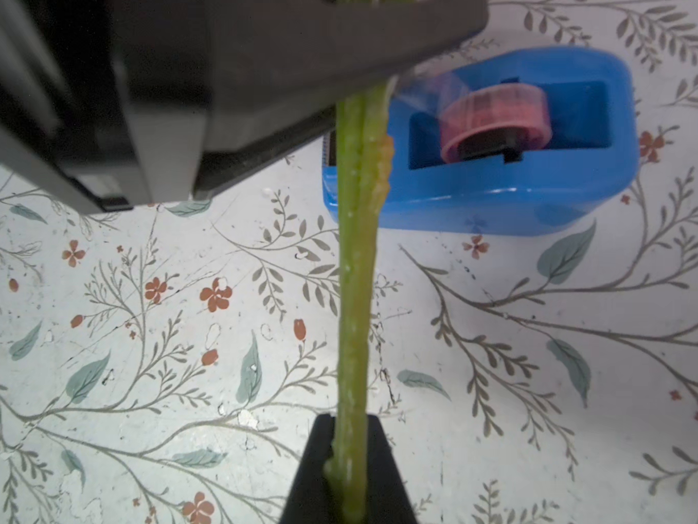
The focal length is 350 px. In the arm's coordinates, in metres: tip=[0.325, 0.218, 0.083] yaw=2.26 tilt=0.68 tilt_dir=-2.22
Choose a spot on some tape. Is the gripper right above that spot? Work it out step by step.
Tape: at (495, 118)
Spot straight below the gripper: (376, 386)
Gap right in the picture ≈ 0.045 m
Gap up in the picture ≈ 0.087 m
Picture right, in the arm's axes = (cos(yaw), sin(yaw)) = (cos(2.26), sin(2.26)) = (-0.636, 0.772)
Picture up, in the arm's axes = (-sin(yaw), cos(yaw)) = (-0.772, -0.636)
Move = gap right × picture right + gap up × picture up = 0.045 × (-0.636, 0.772) + 0.087 × (-0.772, -0.636) = (-0.096, -0.021) m
New position = tip + move = (0.325, 0.218) + (-0.096, -0.021) = (0.229, 0.197) m
Length of the move = √((-0.096)² + (-0.021)²) = 0.098 m
Lined up (within 0.02 m)? 0.098 ≥ 0.02, so no
